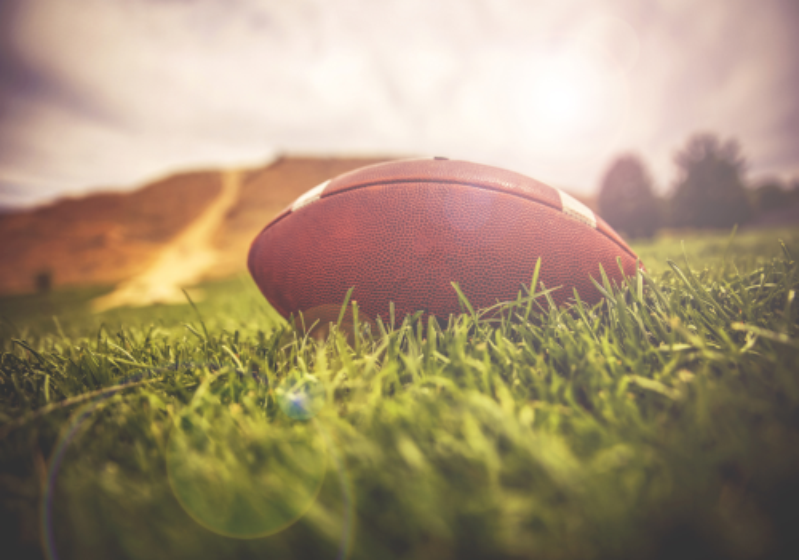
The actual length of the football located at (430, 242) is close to 255 mm.
